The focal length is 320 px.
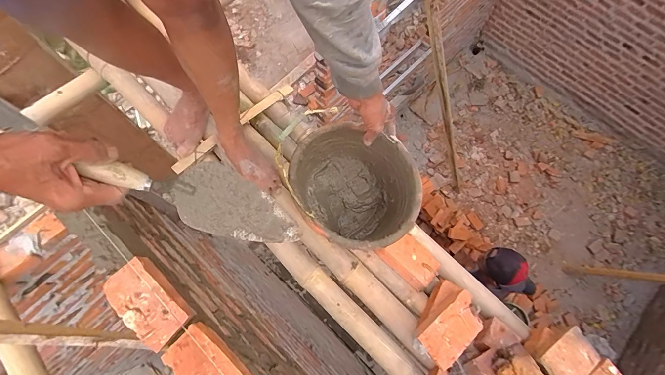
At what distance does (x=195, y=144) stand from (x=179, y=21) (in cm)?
44.9

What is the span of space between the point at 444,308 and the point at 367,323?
182 millimetres

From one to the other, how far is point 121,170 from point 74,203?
55 mm

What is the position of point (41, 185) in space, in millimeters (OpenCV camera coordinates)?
(-283, -2, 315)

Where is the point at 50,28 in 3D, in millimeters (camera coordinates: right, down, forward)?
(-375, -211, 431)

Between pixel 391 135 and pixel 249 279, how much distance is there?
105.9 cm

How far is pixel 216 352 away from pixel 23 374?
23.99 inches

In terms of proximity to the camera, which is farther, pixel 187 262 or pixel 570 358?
pixel 187 262

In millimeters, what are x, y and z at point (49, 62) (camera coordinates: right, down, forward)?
(-1502, -665, 1720)

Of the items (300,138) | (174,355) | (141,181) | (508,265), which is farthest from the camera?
(508,265)

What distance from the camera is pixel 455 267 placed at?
84.7 centimetres

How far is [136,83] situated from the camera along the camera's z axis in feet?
3.102

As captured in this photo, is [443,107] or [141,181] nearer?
[141,181]

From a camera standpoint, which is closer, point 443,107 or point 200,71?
point 200,71

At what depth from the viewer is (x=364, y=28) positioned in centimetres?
44.0

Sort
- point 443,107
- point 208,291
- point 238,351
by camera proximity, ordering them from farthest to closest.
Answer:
point 443,107
point 208,291
point 238,351

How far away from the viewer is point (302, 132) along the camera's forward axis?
3.133 ft

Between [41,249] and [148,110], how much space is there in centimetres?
52.7

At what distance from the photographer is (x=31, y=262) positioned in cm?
97.2

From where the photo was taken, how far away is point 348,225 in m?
0.840

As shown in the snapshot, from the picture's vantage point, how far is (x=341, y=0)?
373mm

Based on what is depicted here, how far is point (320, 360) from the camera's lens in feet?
4.352

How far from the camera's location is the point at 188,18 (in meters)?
0.456
